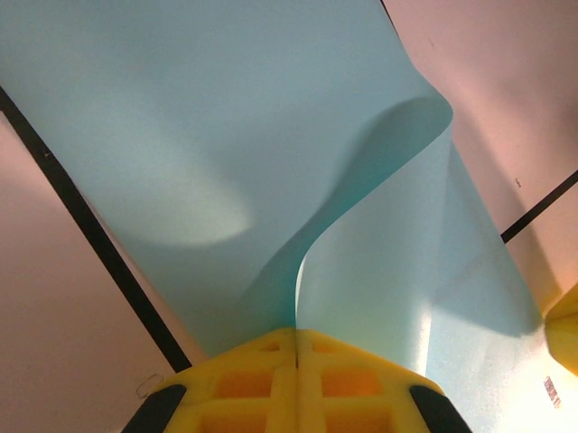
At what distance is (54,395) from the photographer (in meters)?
0.077

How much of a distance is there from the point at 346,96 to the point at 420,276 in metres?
0.058

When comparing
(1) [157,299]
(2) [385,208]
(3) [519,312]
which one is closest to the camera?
(1) [157,299]

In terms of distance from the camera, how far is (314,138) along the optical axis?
3.92 inches

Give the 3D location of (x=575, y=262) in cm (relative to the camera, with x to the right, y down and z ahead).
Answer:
(11.4, 1.8, 13.9)

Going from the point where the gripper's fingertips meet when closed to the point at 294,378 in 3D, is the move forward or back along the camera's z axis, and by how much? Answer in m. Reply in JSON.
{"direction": "back", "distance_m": 0.027}

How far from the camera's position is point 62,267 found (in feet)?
0.255

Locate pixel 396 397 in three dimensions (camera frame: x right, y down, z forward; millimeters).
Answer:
(19, 31, 61)

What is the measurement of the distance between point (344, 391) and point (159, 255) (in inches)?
2.03

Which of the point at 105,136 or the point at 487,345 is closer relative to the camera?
the point at 105,136

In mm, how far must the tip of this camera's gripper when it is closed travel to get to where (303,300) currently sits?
13

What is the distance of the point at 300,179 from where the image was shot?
98 mm

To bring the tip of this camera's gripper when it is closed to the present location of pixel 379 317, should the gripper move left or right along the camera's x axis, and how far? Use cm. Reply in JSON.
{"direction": "right", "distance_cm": 2.5}

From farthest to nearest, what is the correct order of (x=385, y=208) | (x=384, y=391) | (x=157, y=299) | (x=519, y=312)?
(x=519, y=312), (x=385, y=208), (x=157, y=299), (x=384, y=391)

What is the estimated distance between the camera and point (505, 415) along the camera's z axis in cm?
12.4

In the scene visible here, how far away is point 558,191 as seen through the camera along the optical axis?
0.136 meters

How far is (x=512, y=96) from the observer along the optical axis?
0.420ft

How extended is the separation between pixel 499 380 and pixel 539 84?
0.110m

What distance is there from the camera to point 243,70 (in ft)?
0.304

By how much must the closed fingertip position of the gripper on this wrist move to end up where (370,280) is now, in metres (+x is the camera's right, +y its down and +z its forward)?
(0.023, -0.016, 0.009)

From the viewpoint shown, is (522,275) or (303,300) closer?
(303,300)

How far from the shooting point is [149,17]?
0.085 m

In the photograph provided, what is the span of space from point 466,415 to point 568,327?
0.143 feet

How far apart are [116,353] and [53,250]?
0.027 meters

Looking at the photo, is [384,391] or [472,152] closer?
[384,391]

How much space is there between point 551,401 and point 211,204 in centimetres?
14.5

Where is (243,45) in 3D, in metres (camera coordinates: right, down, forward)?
(-0.011, -0.045, 0.093)
